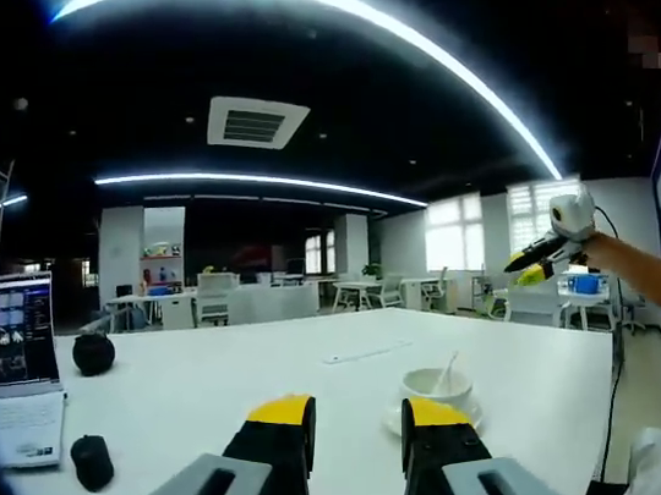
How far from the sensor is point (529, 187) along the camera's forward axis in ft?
12.000

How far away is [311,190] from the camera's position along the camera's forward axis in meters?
5.062

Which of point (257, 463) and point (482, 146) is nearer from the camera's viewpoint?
point (257, 463)

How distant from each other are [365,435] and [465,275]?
5.258 metres

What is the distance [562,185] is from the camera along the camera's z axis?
3.089m

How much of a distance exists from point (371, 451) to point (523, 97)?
10.174 ft

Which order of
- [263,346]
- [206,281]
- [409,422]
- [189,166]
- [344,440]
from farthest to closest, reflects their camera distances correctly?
[189,166], [206,281], [263,346], [344,440], [409,422]

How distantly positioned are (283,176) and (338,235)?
8.025 ft

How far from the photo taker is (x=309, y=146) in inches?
126.29

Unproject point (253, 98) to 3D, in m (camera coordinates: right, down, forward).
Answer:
(-0.696, -1.345, 1.961)

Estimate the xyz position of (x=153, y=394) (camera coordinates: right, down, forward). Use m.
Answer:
(-0.354, 0.264, 0.353)

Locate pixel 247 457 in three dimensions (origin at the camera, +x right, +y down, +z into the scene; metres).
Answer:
(-0.027, 0.061, 0.055)

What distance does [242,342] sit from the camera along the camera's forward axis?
75.7 cm

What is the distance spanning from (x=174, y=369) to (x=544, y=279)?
77.8 cm

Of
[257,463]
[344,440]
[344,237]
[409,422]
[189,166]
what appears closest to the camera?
[257,463]

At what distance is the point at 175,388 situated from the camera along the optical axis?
39.6cm

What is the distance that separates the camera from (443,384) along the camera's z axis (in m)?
0.313

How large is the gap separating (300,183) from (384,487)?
14.373 feet

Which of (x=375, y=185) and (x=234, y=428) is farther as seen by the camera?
(x=375, y=185)

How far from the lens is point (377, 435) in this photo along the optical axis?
270 mm

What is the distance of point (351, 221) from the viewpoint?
20.227 ft

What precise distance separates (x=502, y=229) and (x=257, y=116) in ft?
14.748
